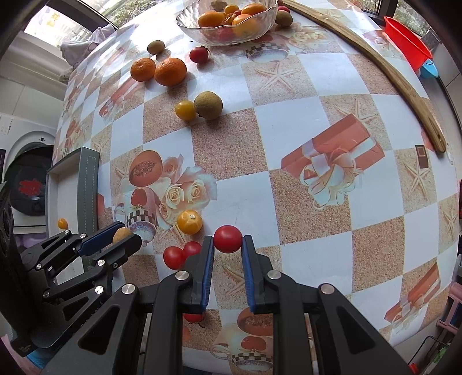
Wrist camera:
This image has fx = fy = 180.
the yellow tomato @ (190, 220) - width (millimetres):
22
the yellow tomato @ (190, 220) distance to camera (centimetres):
14.7
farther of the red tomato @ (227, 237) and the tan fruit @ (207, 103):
tan fruit
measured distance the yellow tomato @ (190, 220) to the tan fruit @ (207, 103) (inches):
4.1
